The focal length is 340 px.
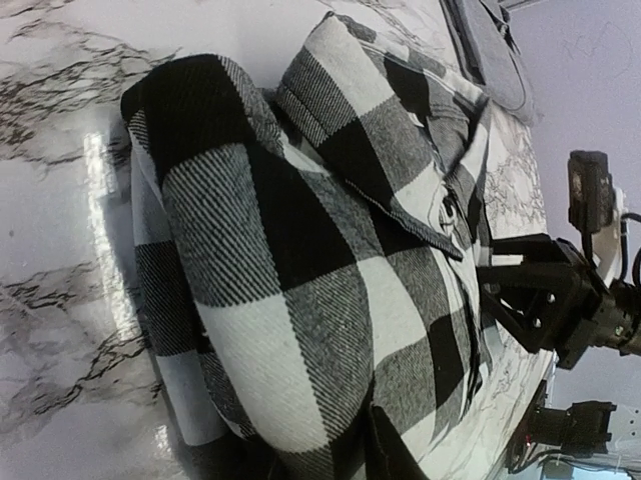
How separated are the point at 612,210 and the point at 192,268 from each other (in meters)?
0.24

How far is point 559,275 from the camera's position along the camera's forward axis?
0.580ft

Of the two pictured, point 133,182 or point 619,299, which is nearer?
point 133,182

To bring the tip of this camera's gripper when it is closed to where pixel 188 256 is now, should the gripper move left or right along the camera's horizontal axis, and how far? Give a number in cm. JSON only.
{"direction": "left", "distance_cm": 3.2}

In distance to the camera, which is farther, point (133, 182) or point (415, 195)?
point (415, 195)

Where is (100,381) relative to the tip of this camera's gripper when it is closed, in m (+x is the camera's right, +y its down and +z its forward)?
(-0.081, -0.006, 0.001)

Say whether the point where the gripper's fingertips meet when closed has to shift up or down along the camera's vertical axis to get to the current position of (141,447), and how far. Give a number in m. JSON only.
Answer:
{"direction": "down", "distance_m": 0.024}

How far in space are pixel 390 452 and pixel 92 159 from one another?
12.8cm

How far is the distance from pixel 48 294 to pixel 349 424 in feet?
0.34

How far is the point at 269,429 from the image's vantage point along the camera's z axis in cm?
6.9

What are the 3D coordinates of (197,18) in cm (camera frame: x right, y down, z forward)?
(-6.0, -10.6, 12.4)

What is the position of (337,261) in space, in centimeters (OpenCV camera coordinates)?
(0.2, 0.4, 8.3)

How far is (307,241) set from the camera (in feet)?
0.26

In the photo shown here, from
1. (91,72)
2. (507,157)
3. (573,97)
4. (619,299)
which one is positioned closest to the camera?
(91,72)

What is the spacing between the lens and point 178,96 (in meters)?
0.07

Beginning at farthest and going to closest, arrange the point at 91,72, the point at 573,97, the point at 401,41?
the point at 573,97 > the point at 401,41 > the point at 91,72

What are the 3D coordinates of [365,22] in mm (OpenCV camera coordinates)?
(28, -162, 206)

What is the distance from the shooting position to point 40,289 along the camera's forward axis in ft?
0.27

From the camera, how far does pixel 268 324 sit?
0.07 metres

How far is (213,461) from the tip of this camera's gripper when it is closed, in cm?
5.8

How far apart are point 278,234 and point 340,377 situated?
0.04m

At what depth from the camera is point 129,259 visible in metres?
0.11

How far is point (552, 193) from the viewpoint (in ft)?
1.72

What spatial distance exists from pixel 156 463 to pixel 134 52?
165mm

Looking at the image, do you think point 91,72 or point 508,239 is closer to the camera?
point 91,72

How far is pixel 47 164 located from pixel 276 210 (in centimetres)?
8.7

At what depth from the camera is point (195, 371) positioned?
0.11m
